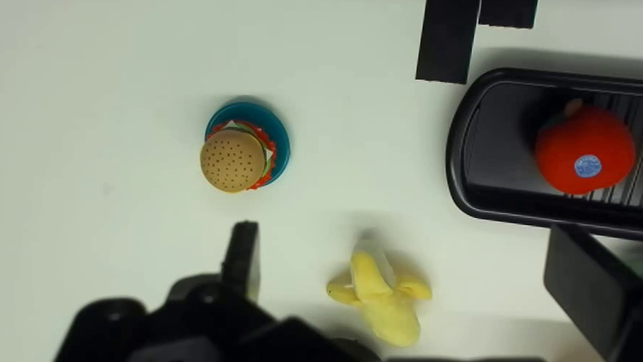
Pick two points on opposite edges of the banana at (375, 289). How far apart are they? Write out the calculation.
Actual size ≈ 10.2 cm
Edge pixels: (349, 268), (419, 323)
Apparent size = √((419 − 349)² + (323 − 268)²) = 89 px
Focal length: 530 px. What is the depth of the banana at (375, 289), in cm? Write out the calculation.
Depth = focal length × actual size / apparent size = 530 × 10.2 / 89 = 60.7 cm
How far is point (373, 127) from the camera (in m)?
0.575
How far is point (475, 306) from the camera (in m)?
0.606
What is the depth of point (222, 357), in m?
0.105
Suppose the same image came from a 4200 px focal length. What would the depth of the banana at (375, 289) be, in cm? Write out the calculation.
Depth = focal length × actual size / apparent size = 4200 × 10.2 / 89 = 481.3 cm
